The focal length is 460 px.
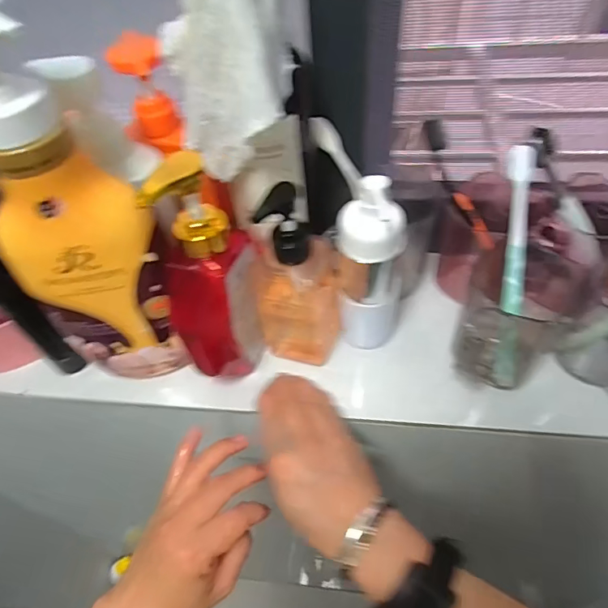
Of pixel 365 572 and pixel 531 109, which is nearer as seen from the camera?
pixel 365 572

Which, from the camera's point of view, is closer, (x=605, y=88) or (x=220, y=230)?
(x=220, y=230)

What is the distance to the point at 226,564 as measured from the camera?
1.040 feet

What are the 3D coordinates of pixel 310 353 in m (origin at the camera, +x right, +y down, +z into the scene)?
(0.006, 0.046, 0.432)

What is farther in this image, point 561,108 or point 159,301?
point 561,108

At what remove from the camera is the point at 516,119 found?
0.734 meters

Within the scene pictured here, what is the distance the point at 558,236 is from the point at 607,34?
669 millimetres

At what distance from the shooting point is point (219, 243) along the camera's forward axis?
0.326 metres

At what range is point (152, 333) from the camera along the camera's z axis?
1.230 ft

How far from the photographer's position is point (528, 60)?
845mm

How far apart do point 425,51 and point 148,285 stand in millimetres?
721

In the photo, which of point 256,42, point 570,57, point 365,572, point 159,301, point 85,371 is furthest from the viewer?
point 570,57

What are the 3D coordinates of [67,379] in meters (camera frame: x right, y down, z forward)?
(-0.228, 0.073, 0.443)

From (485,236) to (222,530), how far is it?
0.318m

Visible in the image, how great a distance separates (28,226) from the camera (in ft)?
0.940

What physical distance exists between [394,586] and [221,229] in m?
0.259

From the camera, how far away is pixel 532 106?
2.424 ft

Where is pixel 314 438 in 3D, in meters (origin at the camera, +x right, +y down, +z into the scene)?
(0.008, 0.098, 0.337)

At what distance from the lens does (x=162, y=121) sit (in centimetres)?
36.2

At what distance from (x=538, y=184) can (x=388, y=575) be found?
1.053ft

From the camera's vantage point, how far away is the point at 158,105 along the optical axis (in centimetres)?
36.0

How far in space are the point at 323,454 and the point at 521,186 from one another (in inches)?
9.66

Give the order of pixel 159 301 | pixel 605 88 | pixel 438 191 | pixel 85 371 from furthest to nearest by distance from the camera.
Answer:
pixel 605 88 > pixel 85 371 > pixel 438 191 > pixel 159 301
